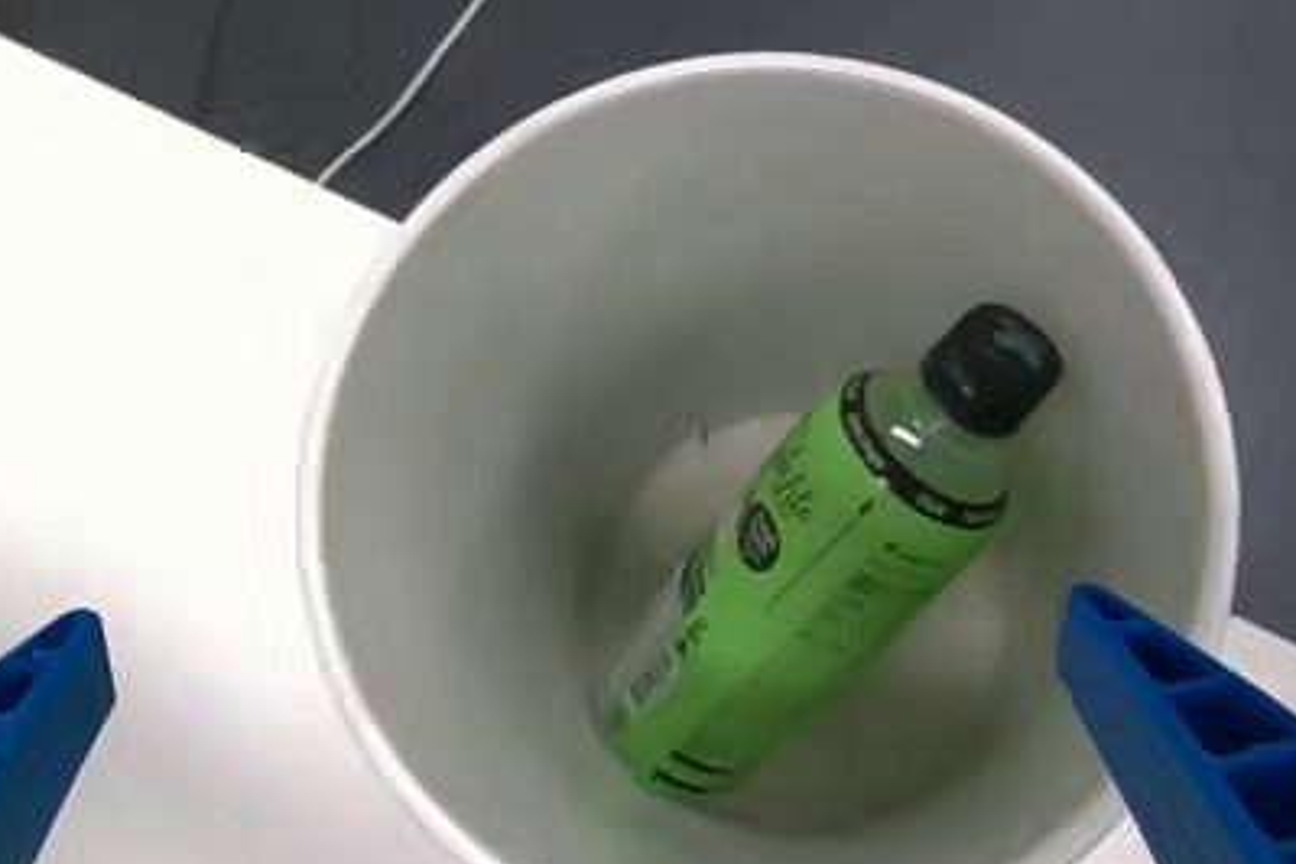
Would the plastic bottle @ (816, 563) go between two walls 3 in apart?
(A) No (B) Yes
(B)
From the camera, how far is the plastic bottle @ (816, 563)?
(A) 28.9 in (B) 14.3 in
(B)
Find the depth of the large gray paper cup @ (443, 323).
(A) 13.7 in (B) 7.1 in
(A)
